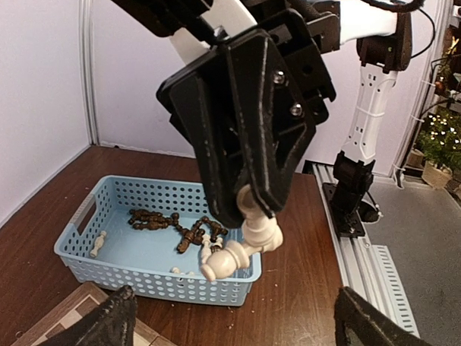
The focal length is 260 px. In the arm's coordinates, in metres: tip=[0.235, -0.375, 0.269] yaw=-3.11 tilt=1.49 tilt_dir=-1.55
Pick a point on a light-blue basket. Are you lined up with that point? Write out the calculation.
Light-blue basket: at (138, 258)
Spot straight below the gripper: below the image
Offset right in the image ≈ -0.153 m
Offset up in the image ≈ 0.219 m
Image right, in the arm's axes = (cos(yaw), sin(yaw)) = (cos(-3.11), sin(-3.11)) = (-1.000, -0.032)
Image up, in the arm's axes = (-sin(yaw), cos(yaw)) = (0.032, -1.000)
Move = offset right × image right + offset up × image up = -0.153 × (-1.000, -0.032) + 0.219 × (0.032, -1.000) = (0.160, -0.214) m
Target = tip + move = (0.235, -0.375) + (0.160, -0.214) = (0.395, -0.589) m
Length of the move = √(0.160² + (-0.214)²) = 0.267 m
Lined up (within 0.02 m)? 0.267 ≥ 0.02, so no
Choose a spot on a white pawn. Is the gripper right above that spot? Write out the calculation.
White pawn: at (99, 241)
Spot straight below the gripper: below the image
Offset right in the image ≈ -0.231 m
Offset up in the image ≈ 0.232 m
Image right, in the arm's axes = (cos(yaw), sin(yaw)) = (cos(-3.11), sin(-3.11)) = (-1.000, -0.032)
Image up, in the arm's axes = (-sin(yaw), cos(yaw)) = (0.032, -1.000)
Move = offset right × image right + offset up × image up = -0.231 × (-1.000, -0.032) + 0.232 × (0.032, -1.000) = (0.238, -0.225) m
Target = tip + move = (0.235, -0.375) + (0.238, -0.225) = (0.473, -0.600) m
Length of the move = √(0.238² + (-0.225)²) = 0.328 m
Lined up (within 0.02 m)? 0.328 ≥ 0.02, so no
